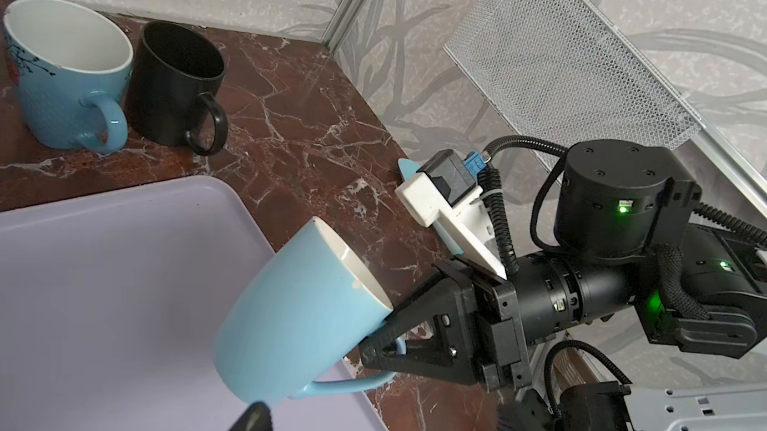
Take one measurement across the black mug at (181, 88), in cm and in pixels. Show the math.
Physical span ≈ 12.2 cm
Opposite edges: (169, 145), (195, 32)
Apparent span = √((195 − 169)² + (145 − 32)²) = 116 px
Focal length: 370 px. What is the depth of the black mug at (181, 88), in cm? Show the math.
Distance = focal length × physical span / apparent span = 370 × 12.2 / 116 = 38.9 cm
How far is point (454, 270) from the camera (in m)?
0.273
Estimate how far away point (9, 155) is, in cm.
32.4
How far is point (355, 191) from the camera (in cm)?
59.0
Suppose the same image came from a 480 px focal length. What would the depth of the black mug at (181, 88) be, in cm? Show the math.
Distance = focal length × physical span / apparent span = 480 × 12.2 / 116 = 50.5 cm
